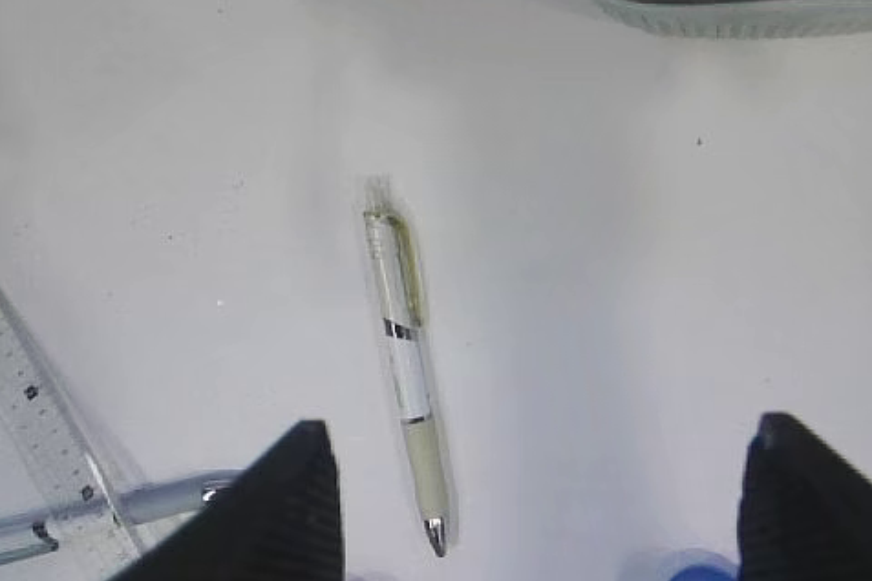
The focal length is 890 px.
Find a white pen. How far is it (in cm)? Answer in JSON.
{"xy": [395, 265], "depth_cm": 35.2}
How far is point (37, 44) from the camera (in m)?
0.385
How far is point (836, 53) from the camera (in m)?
0.329
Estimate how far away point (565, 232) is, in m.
0.348
